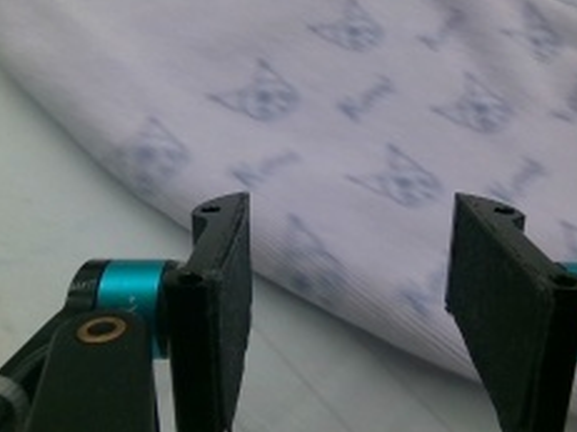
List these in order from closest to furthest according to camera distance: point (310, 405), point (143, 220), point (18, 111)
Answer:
point (310, 405) → point (143, 220) → point (18, 111)

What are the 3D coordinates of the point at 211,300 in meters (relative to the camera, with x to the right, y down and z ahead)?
(-0.011, 0.012, 0.077)

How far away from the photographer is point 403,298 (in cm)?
15.5

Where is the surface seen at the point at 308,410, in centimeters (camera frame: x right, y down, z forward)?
(0.5, 5.0, 14.0)

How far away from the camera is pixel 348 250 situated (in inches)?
6.48

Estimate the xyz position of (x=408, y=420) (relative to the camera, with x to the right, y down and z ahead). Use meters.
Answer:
(0.031, 0.053, 0.140)

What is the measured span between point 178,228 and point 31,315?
4.7 cm

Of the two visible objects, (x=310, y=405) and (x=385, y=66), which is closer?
(x=310, y=405)

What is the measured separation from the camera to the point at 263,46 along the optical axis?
0.695 feet

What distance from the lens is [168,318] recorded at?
0.256 feet

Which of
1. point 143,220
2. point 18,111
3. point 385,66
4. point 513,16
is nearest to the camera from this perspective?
point 143,220

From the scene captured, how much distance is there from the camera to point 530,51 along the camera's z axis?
219 millimetres

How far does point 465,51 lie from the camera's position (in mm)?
217

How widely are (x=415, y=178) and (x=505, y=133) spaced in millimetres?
42

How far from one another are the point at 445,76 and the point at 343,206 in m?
0.075

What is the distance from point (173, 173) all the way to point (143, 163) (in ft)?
0.035

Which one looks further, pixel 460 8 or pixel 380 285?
pixel 460 8

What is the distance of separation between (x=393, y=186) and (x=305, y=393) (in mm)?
74

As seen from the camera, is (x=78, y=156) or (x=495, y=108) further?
(x=495, y=108)

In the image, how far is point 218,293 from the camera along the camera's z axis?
78 millimetres

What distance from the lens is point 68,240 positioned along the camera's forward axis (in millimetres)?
162

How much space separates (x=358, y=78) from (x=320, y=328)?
10.1cm

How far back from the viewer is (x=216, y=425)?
0.262 ft
